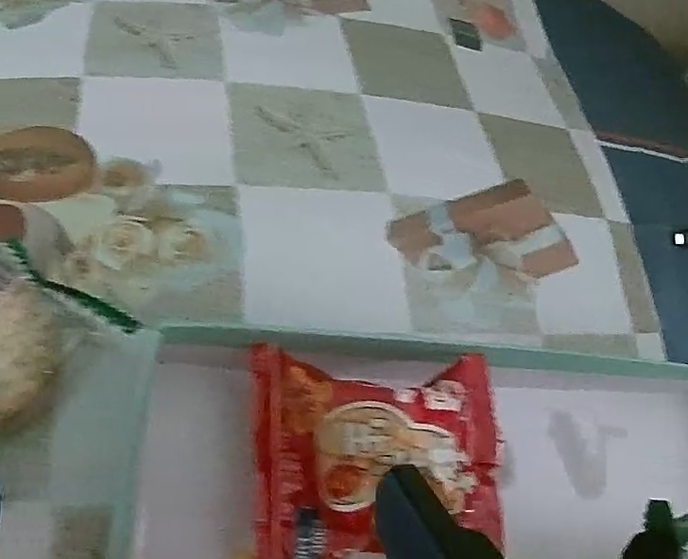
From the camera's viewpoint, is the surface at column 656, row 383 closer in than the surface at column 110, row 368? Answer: No.
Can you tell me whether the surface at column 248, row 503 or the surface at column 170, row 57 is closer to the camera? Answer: The surface at column 248, row 503.
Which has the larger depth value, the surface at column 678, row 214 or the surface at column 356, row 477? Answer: The surface at column 678, row 214.
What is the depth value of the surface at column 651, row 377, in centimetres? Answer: 23.8 cm.
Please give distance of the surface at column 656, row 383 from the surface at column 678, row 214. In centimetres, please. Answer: 14.4 cm.
